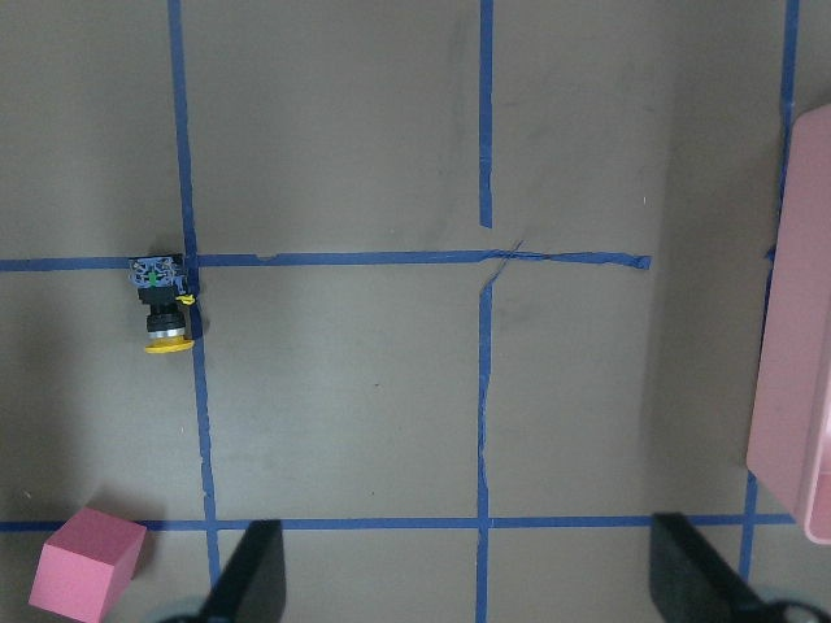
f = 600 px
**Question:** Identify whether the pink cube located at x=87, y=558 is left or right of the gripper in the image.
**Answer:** Left, no doubt.

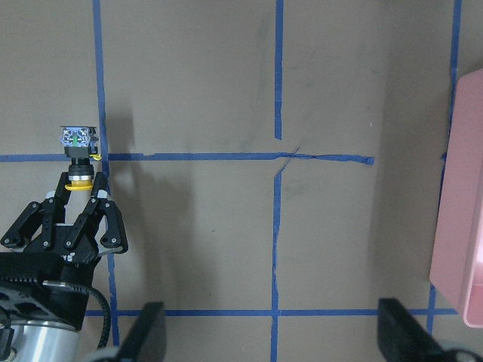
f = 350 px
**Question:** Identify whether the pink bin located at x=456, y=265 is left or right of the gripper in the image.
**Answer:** Right, no doubt.

